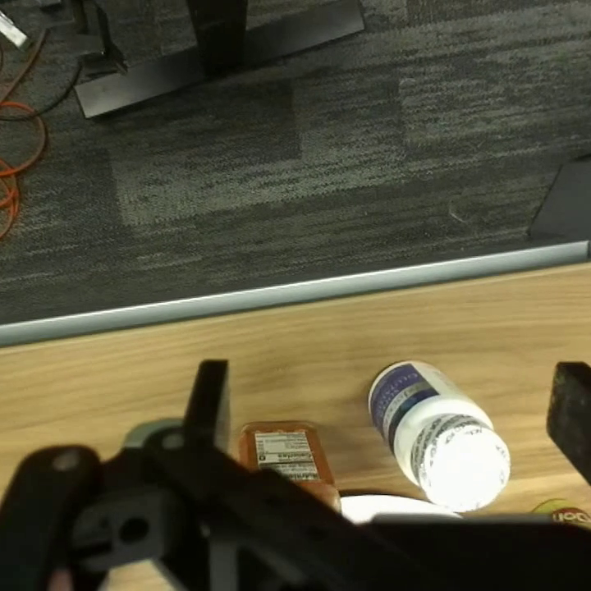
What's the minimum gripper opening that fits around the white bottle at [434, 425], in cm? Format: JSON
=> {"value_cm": 4.3}
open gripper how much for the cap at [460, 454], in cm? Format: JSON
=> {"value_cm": 4.1}
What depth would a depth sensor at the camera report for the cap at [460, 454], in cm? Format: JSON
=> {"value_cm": 25.1}
